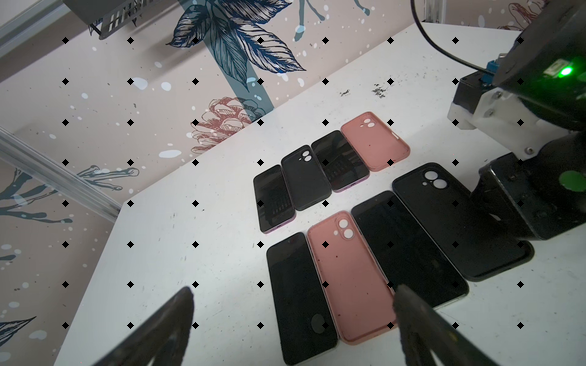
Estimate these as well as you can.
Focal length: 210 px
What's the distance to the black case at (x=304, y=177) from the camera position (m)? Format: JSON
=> {"result_m": 0.414}
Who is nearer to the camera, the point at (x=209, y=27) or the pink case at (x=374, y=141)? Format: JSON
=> {"result": "pink case at (x=374, y=141)"}
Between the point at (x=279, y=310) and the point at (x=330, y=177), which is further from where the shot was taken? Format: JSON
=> {"result": "point at (x=330, y=177)"}
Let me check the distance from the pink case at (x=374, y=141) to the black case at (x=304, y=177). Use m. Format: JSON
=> {"result_m": 0.151}
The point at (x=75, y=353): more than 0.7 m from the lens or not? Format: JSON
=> {"result": false}
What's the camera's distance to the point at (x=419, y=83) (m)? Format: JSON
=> {"result_m": 0.459}
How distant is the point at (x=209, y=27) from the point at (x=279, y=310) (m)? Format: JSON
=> {"result_m": 0.624}
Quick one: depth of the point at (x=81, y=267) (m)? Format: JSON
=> {"result_m": 0.556}
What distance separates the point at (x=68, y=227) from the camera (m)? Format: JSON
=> {"result_m": 0.575}
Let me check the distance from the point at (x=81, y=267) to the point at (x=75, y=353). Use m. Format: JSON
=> {"result_m": 0.260}
